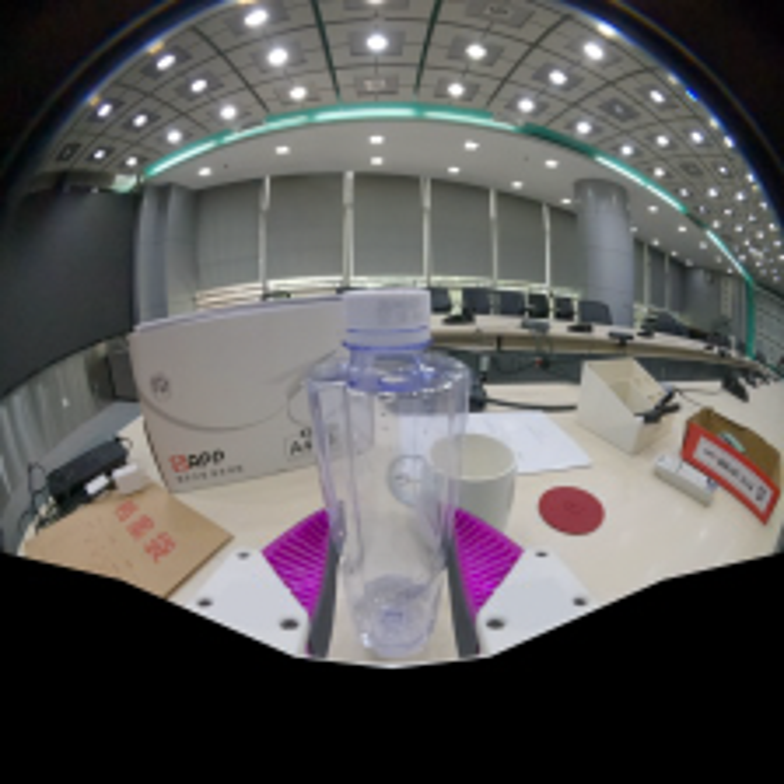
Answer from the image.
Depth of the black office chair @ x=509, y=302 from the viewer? Roughly 521.1 centimetres.
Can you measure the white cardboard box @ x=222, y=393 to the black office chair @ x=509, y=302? Roughly 565.4 centimetres.
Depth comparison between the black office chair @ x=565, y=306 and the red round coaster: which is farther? The black office chair.
